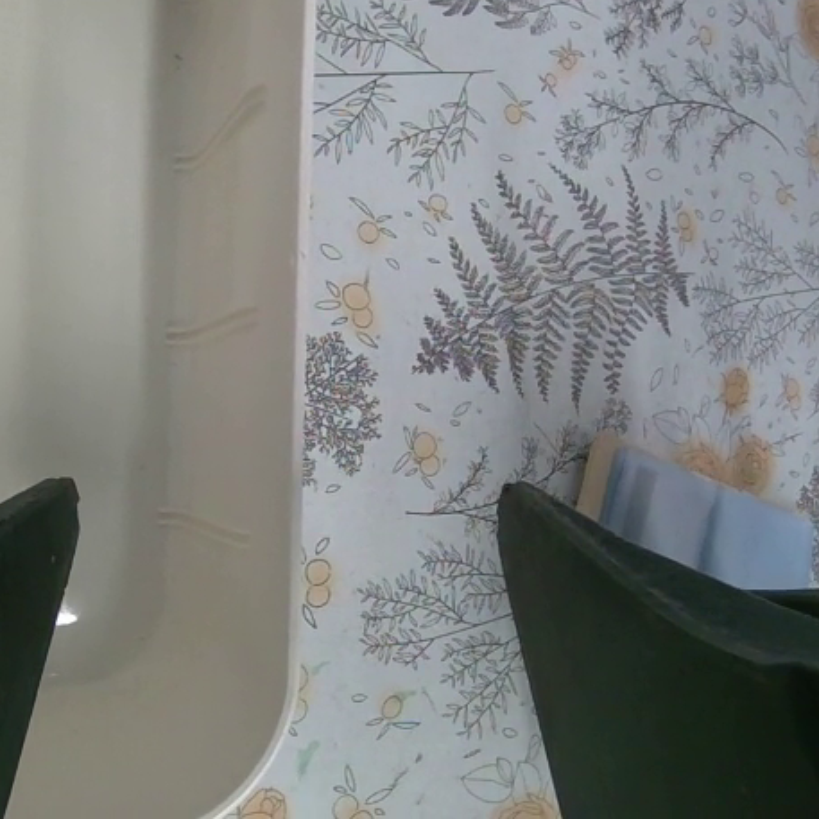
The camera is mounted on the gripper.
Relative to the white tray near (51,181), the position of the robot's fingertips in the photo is lower.
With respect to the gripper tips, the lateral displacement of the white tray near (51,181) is 71 millimetres left.
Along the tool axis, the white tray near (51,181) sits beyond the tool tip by 111 millimetres.
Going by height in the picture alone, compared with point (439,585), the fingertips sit higher.
